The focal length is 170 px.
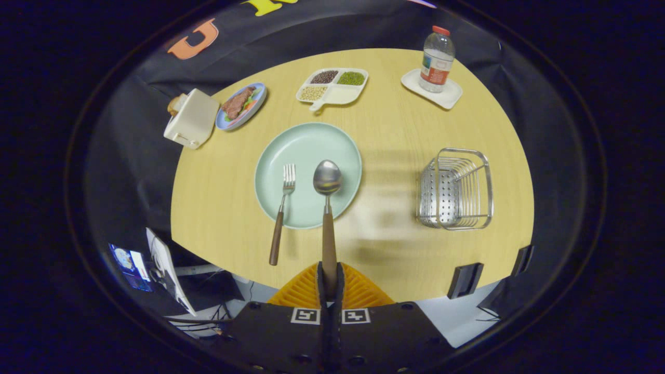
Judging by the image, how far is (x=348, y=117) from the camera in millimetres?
312

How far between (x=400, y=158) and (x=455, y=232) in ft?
0.582

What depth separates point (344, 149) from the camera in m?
0.289

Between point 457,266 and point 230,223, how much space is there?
1.606 ft

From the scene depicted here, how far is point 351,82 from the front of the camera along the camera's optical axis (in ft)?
1.070

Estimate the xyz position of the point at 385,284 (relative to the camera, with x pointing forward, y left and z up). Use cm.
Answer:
(23.2, -8.2, -18.4)

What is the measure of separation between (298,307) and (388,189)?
236 millimetres

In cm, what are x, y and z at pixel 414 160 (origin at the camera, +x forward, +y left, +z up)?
(26.4, -13.4, 6.0)

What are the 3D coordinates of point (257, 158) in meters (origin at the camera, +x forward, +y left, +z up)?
(0.348, 0.182, 0.084)

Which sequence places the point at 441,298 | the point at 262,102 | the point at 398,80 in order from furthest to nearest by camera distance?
the point at 262,102 > the point at 398,80 > the point at 441,298

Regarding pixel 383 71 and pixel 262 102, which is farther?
pixel 262 102

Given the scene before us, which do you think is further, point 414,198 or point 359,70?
point 359,70

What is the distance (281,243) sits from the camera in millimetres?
295

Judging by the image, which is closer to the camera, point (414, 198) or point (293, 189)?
point (414, 198)

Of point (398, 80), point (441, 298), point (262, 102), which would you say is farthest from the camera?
point (262, 102)

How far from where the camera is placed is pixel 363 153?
0.289 meters

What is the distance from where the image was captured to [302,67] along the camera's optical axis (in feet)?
1.328

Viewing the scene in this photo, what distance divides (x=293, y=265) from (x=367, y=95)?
0.439 m

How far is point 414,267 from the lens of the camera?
0.744 feet

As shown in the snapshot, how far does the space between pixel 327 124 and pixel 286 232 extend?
0.798 feet

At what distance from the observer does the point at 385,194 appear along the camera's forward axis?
0.871 feet

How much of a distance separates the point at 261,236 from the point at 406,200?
0.288 m

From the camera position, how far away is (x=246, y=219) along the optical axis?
32.6 cm
